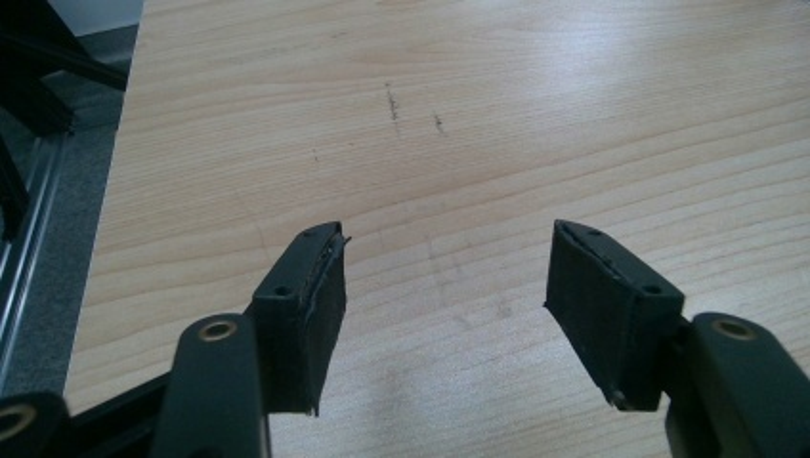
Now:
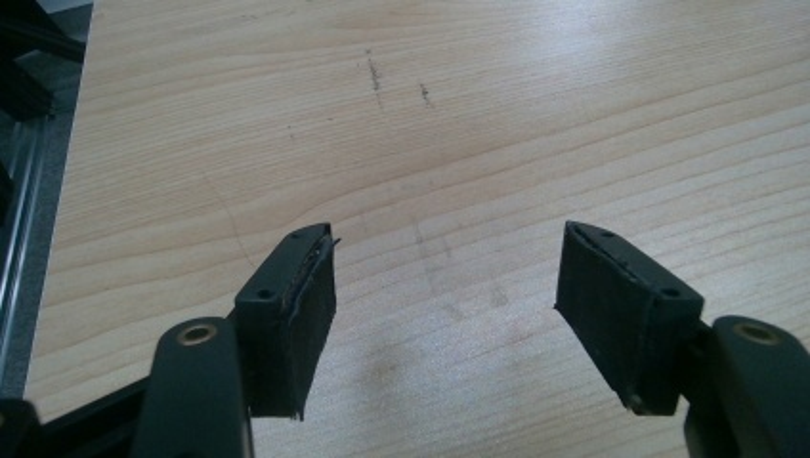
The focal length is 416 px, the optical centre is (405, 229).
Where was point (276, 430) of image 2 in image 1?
[292, 425]
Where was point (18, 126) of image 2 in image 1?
[38, 142]
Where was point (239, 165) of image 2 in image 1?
[267, 183]
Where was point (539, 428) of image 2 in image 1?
[539, 430]
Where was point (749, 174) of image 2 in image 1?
[734, 205]
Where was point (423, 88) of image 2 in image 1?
[437, 119]
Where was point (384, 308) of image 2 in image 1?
[399, 316]
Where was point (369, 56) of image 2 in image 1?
[388, 88]
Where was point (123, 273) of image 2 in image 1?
[158, 278]
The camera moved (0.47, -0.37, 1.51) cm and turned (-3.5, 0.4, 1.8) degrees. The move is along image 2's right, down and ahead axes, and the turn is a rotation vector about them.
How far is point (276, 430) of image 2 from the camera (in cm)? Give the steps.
Same point in image 1: (292, 425)
Lens distortion: small
With the camera's turn undone = (292, 425) rotated by (3.5, -0.4, -1.8) degrees = (298, 398)
Shift in y = 398 - 430 = -32 px
Pixels from centre = 398 - 229 = 169 px
Depth = (focal length * move down - pixels from centre * move ahead) / shift = (416 * (-0.37) - 169 * 1.51) / (-32) = (-153.92 - 255.19) / (-32) = -409.11 / (-32) = 12.8 cm
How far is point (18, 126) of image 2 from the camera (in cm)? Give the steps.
Same point in image 1: (38, 142)
Lens distortion: small
With the camera's turn undone = (38, 142) rotated by (3.5, -0.4, -1.8) degrees = (25, 126)
Shift in x = 25 - 18 = 7 px, too small to triangulate
Estimated depth: about 114.2 cm
